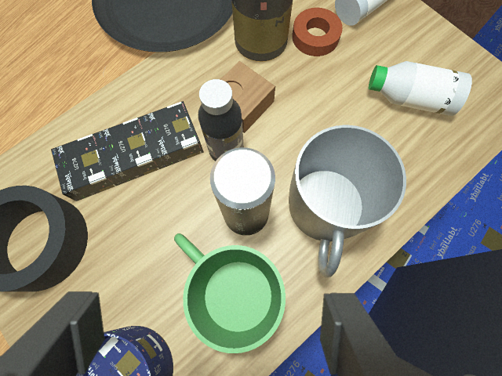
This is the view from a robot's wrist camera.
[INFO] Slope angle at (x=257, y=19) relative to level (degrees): 90
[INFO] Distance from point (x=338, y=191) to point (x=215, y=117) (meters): 0.176
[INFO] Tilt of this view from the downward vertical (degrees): 18
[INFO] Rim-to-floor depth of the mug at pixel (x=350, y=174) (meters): 0.103
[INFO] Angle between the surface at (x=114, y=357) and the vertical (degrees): 90
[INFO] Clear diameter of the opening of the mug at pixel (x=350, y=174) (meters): 0.093
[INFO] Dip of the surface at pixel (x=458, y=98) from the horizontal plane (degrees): 47
